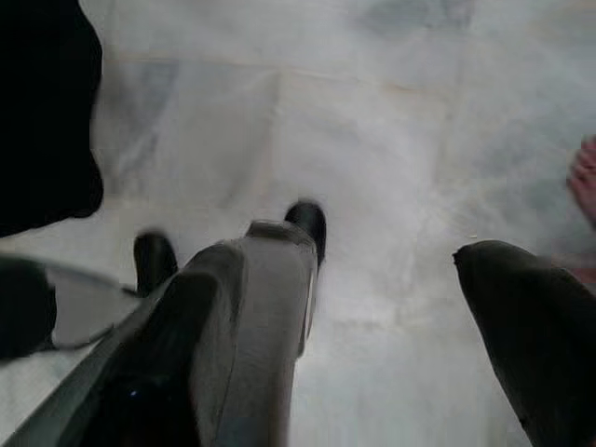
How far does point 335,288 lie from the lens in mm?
620

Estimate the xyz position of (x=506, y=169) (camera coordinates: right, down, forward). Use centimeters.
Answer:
(32.2, -7.9, 58.4)

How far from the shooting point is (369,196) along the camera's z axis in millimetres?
606

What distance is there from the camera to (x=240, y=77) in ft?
2.033

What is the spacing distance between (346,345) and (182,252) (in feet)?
1.047

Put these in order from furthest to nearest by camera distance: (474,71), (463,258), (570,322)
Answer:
(474,71) > (463,258) > (570,322)

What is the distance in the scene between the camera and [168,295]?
0.229 ft

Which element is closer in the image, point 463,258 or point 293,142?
point 463,258

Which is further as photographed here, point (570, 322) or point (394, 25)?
point (394, 25)

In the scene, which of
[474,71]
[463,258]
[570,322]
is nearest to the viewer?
[570,322]

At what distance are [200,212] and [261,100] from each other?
0.213 m

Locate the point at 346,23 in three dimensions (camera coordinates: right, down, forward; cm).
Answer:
(7.5, -31.2, 59.5)

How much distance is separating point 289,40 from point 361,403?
2.001ft

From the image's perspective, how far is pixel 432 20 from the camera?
0.580 m

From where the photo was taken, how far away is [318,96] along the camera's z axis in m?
0.607

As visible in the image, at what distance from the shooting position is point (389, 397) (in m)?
0.616

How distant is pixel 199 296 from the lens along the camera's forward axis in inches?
2.69

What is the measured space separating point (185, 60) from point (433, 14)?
40.6 centimetres

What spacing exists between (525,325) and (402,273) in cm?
55.1

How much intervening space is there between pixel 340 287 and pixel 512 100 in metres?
0.396

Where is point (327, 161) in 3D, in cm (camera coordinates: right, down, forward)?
(4.5, -9.4, 61.1)

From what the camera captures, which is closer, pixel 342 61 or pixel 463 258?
pixel 463 258

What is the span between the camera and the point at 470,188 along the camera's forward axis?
0.590 meters
